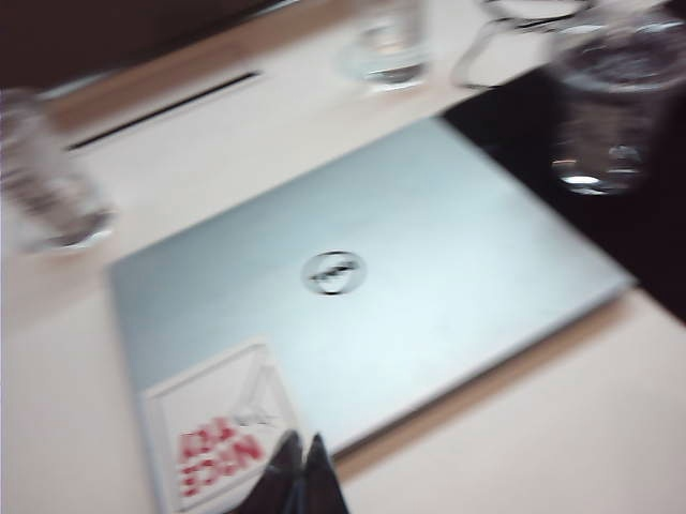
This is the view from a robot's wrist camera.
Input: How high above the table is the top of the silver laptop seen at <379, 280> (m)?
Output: 0.019 m
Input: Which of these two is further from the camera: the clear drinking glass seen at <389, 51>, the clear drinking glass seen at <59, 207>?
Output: The clear drinking glass seen at <389, 51>
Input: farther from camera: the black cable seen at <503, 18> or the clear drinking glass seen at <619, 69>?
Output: The black cable
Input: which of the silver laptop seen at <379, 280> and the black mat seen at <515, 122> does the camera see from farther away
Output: The black mat
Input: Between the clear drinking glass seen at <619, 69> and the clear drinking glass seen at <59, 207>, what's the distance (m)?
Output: 0.442 m
